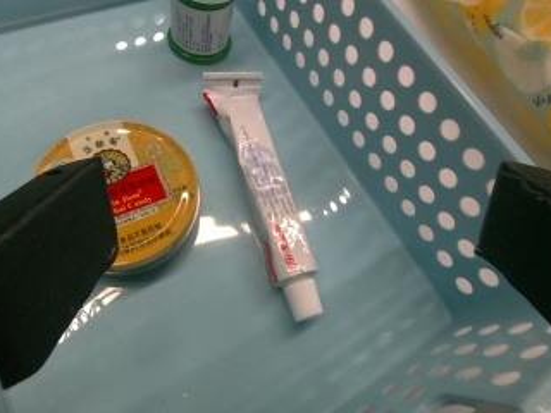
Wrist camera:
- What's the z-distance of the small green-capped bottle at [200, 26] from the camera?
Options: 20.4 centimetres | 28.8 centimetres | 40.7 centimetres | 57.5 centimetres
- 20.4 centimetres
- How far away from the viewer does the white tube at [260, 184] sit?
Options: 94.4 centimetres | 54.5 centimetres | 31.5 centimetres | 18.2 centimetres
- 18.2 centimetres
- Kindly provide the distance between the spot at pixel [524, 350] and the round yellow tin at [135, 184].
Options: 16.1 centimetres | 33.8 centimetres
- 16.1 centimetres
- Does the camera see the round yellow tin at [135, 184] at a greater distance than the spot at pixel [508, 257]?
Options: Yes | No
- Yes
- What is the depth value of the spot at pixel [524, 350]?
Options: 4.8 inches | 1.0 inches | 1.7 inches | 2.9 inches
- 4.8 inches
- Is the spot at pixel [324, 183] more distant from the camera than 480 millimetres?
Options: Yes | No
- No
